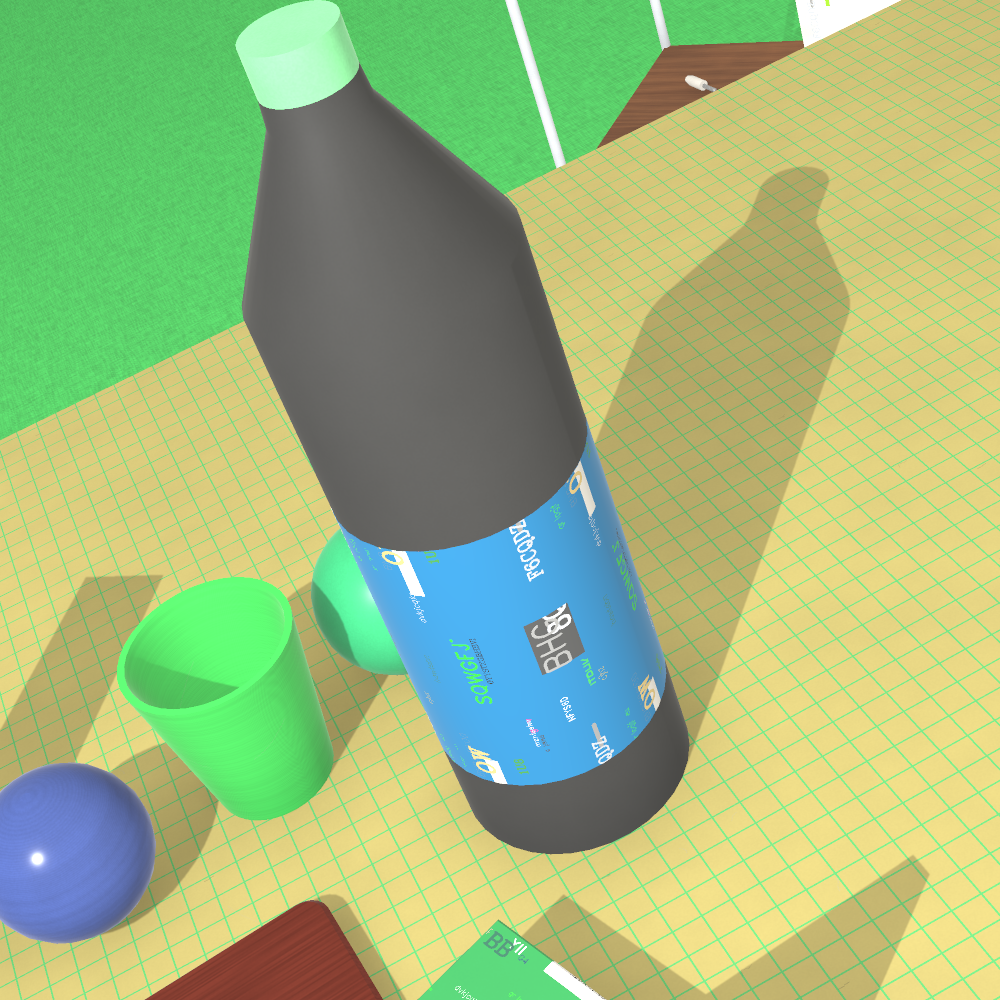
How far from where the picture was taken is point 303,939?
63.4cm

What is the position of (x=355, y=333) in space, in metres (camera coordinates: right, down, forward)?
(-0.040, -0.047, 0.497)

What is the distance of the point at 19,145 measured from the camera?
3349mm

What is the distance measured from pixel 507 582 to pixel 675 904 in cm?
14.0

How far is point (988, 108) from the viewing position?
3.046 ft

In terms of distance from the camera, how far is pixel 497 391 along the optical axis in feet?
1.704

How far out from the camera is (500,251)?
0.509 metres

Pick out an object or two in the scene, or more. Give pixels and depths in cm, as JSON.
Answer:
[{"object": "cup", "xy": [248, 728], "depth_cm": 65.7}]

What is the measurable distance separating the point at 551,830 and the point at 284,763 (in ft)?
0.363

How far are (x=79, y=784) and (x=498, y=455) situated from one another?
230mm

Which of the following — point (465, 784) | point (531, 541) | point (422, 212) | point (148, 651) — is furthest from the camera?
point (148, 651)

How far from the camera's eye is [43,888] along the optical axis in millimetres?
637

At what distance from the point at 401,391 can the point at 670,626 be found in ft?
0.797

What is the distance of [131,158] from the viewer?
10.404ft

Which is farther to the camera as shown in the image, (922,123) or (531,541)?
(922,123)

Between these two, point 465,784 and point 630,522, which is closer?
point 465,784

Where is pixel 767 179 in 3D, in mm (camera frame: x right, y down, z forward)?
(141, -169, 938)

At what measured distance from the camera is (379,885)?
2.160 ft
